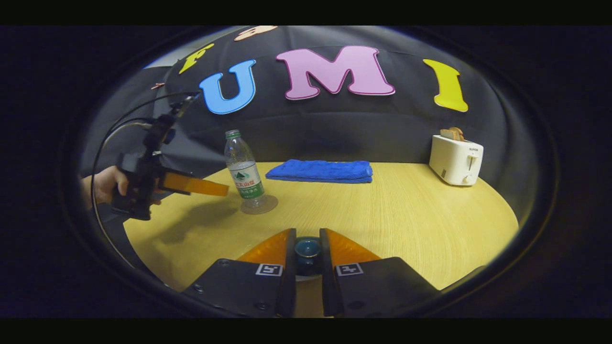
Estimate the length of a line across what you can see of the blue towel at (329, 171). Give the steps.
True span ≈ 35.7 cm
Edges: (270, 170), (372, 172)
Span in pixels = √((372 - 270)² + (172 - 170)²) = 102 px
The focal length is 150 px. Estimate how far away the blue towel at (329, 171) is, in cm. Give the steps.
Distance from the camera = focal length × true span / span in pixels = 150 × 35.7 / 102 = 52.5 cm
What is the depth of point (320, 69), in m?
0.427
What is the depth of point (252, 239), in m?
0.265
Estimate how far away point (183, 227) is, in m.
0.291
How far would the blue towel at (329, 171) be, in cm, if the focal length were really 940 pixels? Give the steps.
Distance from the camera = focal length × true span / span in pixels = 940 × 35.7 / 102 = 329.0 cm
